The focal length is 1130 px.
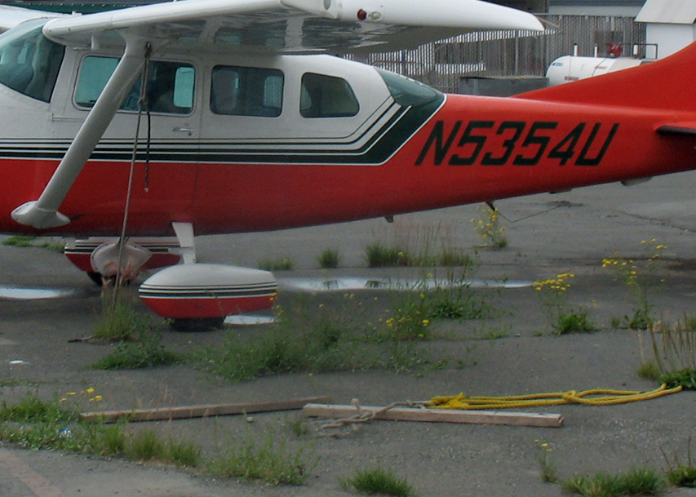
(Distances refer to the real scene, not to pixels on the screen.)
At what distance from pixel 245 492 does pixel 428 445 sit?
1097mm

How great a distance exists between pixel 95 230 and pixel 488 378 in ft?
11.7

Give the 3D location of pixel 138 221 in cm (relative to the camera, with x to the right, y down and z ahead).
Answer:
(-162, -21, 869)

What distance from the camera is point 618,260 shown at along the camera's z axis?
35.7 feet

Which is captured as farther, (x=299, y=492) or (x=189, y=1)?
(x=189, y=1)

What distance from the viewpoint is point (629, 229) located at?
42.3ft

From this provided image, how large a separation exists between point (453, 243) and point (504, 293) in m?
2.72

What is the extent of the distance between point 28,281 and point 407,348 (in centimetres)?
403

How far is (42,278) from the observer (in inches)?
391

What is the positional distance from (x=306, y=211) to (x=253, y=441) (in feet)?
12.5

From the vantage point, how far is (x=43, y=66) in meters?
8.32

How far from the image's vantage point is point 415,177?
9.21 metres

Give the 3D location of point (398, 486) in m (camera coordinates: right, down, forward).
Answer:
(0.21, 0.98, 4.79)

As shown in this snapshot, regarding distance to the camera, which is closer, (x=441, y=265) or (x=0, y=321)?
(x=0, y=321)

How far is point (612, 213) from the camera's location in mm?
14164

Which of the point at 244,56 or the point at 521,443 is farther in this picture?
the point at 244,56

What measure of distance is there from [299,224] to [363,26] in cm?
273

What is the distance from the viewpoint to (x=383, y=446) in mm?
5490

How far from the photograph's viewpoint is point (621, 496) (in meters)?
4.76

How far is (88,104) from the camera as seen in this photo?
331 inches

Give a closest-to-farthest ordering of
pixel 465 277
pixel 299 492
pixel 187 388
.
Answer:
pixel 299 492 < pixel 187 388 < pixel 465 277

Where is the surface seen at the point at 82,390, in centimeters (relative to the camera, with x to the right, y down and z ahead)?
(-150, 80, 641)

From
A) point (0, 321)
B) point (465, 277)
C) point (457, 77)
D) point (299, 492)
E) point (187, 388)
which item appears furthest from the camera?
point (457, 77)
